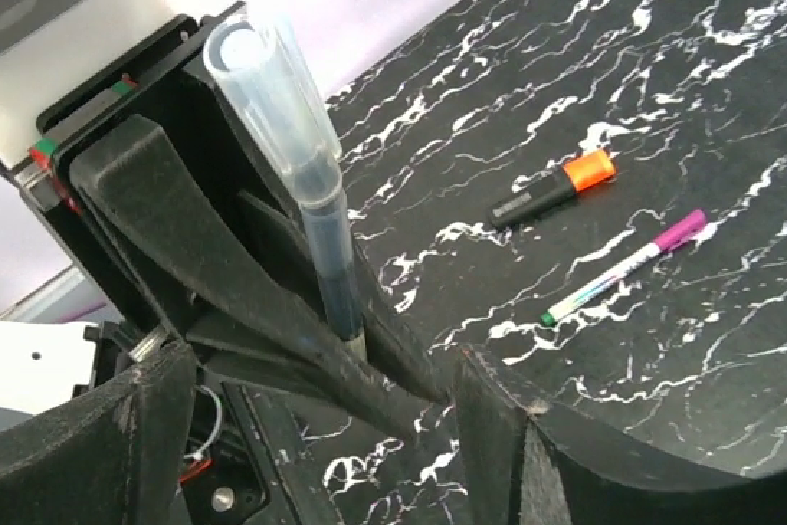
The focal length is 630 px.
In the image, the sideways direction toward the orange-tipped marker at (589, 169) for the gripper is right.
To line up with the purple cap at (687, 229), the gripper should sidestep right.
